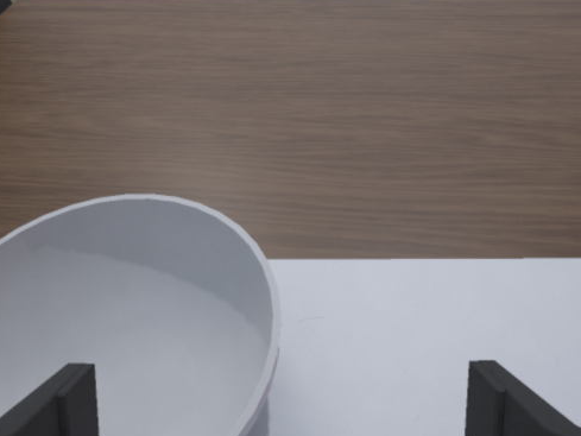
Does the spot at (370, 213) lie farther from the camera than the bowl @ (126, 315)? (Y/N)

Y

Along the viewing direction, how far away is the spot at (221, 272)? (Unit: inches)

The spot at (221, 272) sits about 9.0 inches away.

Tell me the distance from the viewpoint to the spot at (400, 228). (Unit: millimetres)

About 275 millimetres.

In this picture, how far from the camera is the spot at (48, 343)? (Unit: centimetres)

About 22.7 centimetres from the camera.

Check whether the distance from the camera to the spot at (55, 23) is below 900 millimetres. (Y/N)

Y

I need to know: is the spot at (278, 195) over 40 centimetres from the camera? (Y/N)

N

